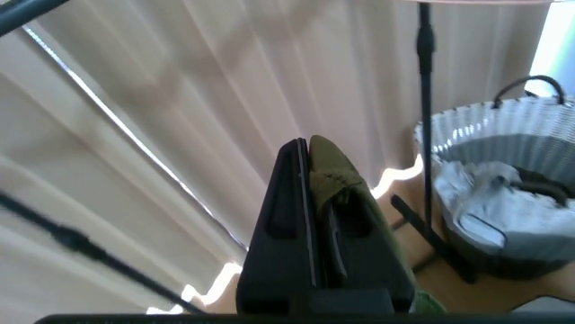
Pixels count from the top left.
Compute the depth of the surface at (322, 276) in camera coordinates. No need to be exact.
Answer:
That's 8 cm.
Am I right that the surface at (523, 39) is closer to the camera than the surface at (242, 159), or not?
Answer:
no
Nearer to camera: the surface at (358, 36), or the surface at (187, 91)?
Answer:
The surface at (187, 91), it seems.
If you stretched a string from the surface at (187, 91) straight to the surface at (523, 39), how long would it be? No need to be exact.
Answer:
About 117 cm.
